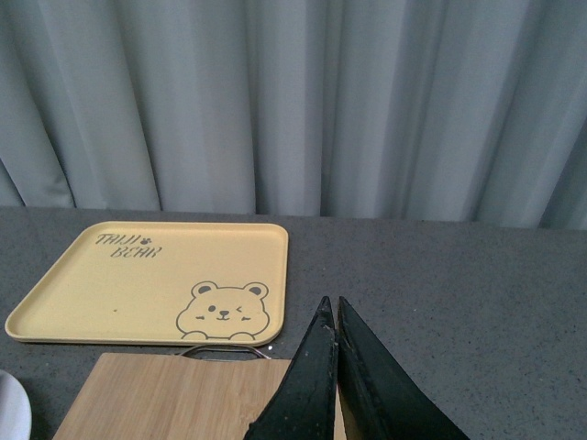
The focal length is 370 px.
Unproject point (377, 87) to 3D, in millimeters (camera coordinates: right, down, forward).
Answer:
(118, -194, 514)

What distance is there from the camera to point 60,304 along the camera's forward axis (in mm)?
439

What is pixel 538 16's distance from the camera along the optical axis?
1.546 feet

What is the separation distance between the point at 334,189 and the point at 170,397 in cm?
41.8

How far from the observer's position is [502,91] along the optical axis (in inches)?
19.54

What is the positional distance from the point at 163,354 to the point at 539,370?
38.4 cm

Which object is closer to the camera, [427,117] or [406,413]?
[406,413]

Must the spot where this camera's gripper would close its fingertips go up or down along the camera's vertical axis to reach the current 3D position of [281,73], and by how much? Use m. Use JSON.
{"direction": "up", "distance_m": 0.231}

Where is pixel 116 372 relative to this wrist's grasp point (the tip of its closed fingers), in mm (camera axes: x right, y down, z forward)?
(-177, 118, 244)

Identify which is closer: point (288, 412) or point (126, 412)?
point (288, 412)

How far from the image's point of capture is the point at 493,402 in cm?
33.6

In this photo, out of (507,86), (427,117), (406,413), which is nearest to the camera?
(406,413)

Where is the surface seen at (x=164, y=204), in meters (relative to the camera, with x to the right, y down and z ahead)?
(-0.224, -0.034, 0.632)

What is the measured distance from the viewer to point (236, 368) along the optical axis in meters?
0.348

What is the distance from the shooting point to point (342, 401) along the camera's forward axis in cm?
8.5

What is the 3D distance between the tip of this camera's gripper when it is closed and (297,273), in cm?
39.3

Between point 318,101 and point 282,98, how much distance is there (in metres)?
0.054

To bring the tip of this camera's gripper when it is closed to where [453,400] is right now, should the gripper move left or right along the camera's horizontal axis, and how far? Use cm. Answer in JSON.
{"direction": "right", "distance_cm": 14.1}

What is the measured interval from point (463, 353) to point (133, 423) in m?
0.325

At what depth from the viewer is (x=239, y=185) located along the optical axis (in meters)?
0.596

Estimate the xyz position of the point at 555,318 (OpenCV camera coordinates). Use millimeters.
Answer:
(308, 111, 426)

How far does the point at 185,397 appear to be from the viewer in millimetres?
323

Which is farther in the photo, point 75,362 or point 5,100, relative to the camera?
point 5,100

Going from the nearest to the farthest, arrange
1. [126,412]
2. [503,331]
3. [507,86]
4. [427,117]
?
1. [126,412]
2. [503,331]
3. [507,86]
4. [427,117]

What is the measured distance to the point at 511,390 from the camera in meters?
0.347

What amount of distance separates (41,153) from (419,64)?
59.1 centimetres

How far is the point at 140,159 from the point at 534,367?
0.579m
